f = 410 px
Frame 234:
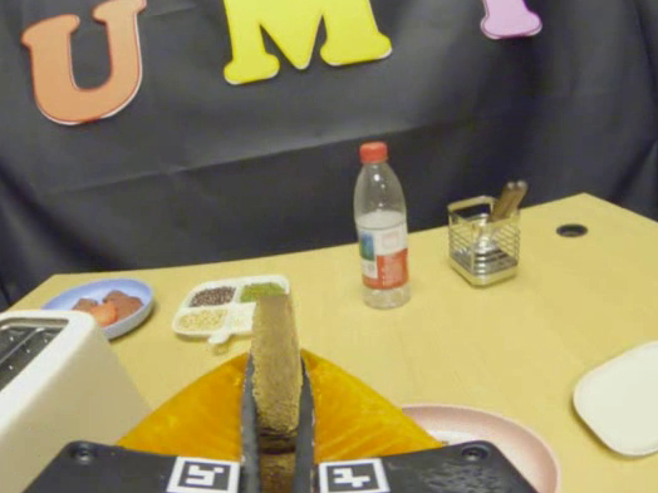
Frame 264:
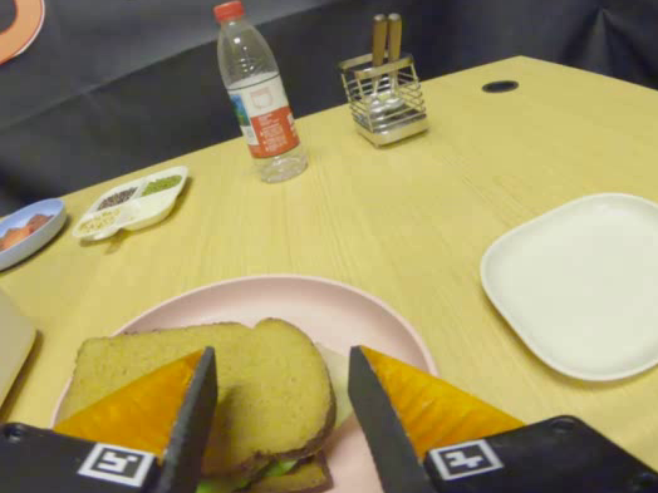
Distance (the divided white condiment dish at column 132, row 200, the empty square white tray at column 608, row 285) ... 21 inches
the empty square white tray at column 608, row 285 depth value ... 8 inches
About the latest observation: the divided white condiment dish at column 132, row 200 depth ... 20 inches
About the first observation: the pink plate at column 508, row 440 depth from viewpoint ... 9 inches
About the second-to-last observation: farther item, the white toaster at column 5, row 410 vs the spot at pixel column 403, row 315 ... The spot at pixel column 403, row 315
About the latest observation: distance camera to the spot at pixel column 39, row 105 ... 25 inches
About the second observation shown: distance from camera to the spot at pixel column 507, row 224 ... 11 inches
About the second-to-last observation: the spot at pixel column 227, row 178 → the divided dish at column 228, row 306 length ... 15 inches
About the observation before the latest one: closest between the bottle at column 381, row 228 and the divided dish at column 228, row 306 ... The bottle
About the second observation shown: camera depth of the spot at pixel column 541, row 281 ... 8 inches
